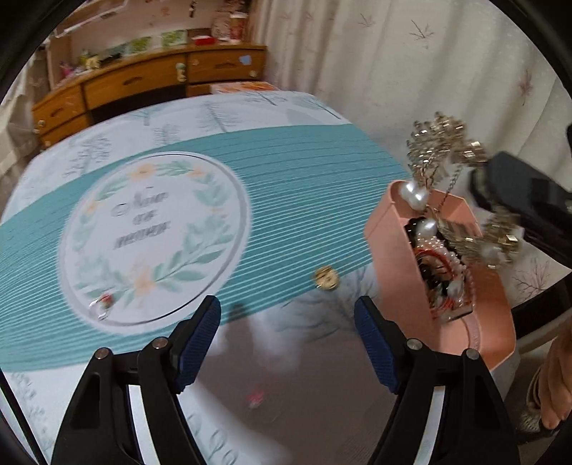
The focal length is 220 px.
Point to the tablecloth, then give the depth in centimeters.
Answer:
(286, 172), 22.8 centimeters

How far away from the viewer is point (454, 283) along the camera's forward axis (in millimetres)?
143

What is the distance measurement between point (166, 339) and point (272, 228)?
0.408 feet

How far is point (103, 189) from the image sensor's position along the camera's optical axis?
0.176 meters

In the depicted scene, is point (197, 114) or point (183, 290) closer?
point (183, 290)

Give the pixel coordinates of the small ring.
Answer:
(256, 397)

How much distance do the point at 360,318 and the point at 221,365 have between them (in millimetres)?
87

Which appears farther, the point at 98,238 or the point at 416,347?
the point at 98,238

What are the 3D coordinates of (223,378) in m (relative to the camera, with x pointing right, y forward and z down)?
(-0.037, 0.111, 0.082)

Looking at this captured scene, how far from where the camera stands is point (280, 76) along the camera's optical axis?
2.400ft

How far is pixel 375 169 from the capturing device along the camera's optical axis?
267 millimetres

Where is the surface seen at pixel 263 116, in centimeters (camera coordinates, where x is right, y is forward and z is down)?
(-3.4, 30.4, -19.7)

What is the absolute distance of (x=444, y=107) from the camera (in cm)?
26.5

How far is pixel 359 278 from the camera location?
0.547 ft

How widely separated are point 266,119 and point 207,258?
248 millimetres

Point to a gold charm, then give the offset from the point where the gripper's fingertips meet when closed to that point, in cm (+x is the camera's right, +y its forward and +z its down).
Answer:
(326, 277), offset (3.1, 2.9, -0.9)

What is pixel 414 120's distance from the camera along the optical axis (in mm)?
329

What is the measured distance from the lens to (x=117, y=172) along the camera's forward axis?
0.192m

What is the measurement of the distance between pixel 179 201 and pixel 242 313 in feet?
0.382
